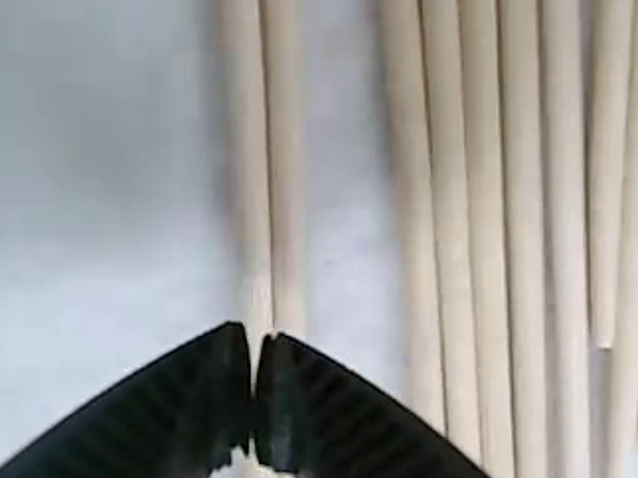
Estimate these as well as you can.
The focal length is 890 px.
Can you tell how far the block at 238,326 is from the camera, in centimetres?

This photo doesn't show any block.

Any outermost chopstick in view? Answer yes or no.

yes

